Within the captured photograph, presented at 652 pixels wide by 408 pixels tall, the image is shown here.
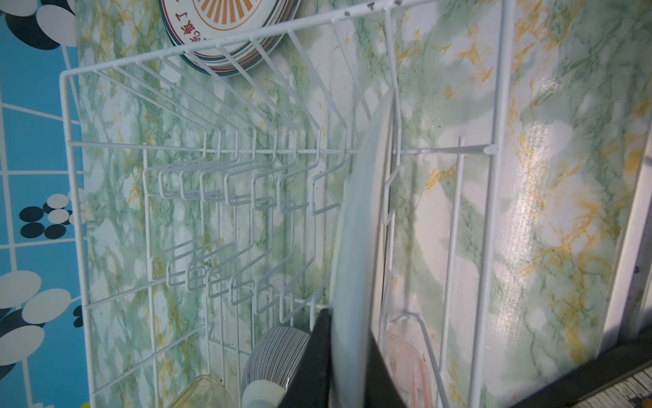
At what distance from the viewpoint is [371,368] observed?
2.52 inches

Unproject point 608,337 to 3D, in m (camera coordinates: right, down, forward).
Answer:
(0.207, 0.109, 0.177)

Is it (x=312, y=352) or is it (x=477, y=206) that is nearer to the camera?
(x=312, y=352)

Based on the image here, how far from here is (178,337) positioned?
1.150 ft

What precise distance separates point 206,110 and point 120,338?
0.417 m

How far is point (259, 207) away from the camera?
272 millimetres

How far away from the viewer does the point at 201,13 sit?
0.831 feet

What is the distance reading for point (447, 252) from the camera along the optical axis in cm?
21.1

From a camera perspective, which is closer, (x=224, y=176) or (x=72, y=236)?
(x=224, y=176)

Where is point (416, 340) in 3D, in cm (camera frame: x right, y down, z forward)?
(7.6, 14.1, 22.7)

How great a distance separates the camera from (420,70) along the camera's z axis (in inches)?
8.10

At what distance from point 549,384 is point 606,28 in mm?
263

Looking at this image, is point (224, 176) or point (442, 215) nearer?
point (442, 215)

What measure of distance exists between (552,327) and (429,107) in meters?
0.200

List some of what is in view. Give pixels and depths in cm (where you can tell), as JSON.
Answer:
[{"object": "white plate", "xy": [356, 230]}, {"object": "striped bowl", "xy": [275, 353], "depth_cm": 21.9}]

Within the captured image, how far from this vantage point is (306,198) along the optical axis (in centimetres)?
25.6

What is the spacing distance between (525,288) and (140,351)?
55.9 cm

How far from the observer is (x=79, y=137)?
16.42 inches
